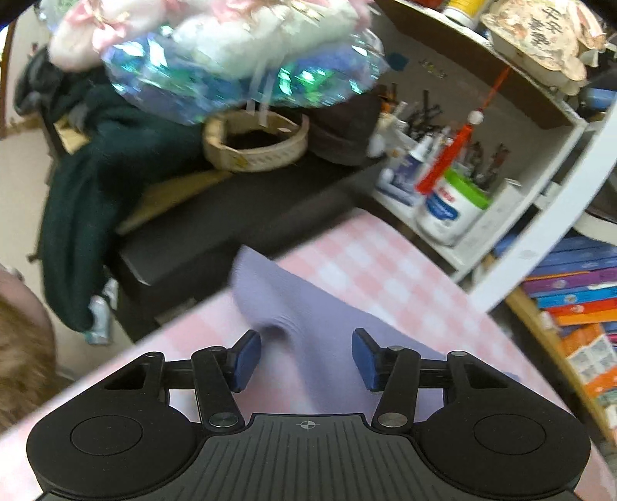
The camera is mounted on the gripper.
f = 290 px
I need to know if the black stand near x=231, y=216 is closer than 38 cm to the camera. yes
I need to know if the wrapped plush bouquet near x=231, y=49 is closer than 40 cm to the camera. yes
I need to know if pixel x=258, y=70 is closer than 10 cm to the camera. no
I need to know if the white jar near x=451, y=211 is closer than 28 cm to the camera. no
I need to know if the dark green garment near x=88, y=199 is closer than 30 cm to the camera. yes
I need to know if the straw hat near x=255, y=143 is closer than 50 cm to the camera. yes
